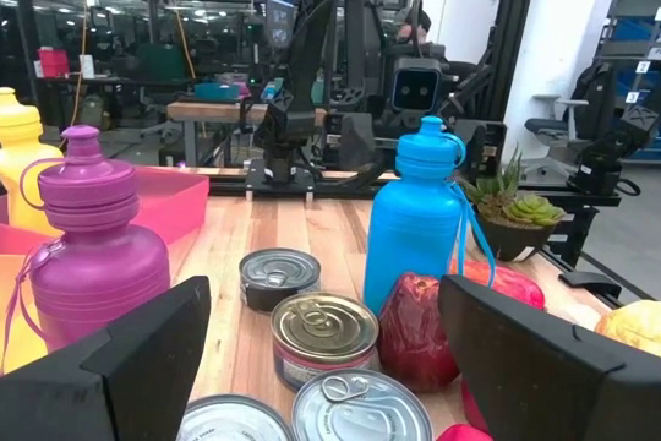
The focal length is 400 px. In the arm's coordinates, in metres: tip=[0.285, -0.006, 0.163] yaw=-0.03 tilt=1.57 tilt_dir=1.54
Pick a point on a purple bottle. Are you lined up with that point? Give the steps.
Purple bottle: pixel (98, 262)
Where the gripper would land, going straight down: below the picture
Offset right in the picture ≈ -0.110 m
Offset up in the picture ≈ 0.085 m
Picture right, in the arm's axes = (cos(yaw), sin(yaw)) = (cos(-0.03), sin(-0.03)) = (1.000, -0.030)
Picture up, in the arm's axes = (-sin(yaw), cos(yaw)) = (0.030, 1.000)
Move = offset right * picture right + offset up * picture up = -0.110 * (1.000, -0.030) + 0.085 * (0.030, 1.000) = (-0.107, 0.088) m
Target = tip + move = (0.285, -0.006) + (-0.107, 0.088) = (0.178, 0.082) m
Length of the move = sqrt((-0.107)^2 + 0.088^2) = 0.139 m
Lined up (within 0.02 m)? 0.139 >= 0.02, so no
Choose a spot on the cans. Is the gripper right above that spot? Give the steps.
Cans: pixel (323, 337)
Where the gripper would land, going straight down: below the picture
Offset right in the picture ≈ 0.015 m
Offset up in the picture ≈ 0.159 m
Picture right, in the arm's axes = (cos(yaw), sin(yaw)) = (cos(-0.03), sin(-0.03)) = (1.000, -0.030)
Picture up, in the arm's axes = (-sin(yaw), cos(yaw)) = (0.030, 1.000)
Move = offset right * picture right + offset up * picture up = 0.015 * (1.000, -0.030) + 0.159 * (0.030, 1.000) = (0.020, 0.159) m
Target = tip + move = (0.285, -0.006) + (0.020, 0.159) = (0.305, 0.153) m
Length of the move = sqrt(0.020^2 + 0.159^2) = 0.160 m
Lined up (within 0.02 m)? 0.160 >= 0.02, so no
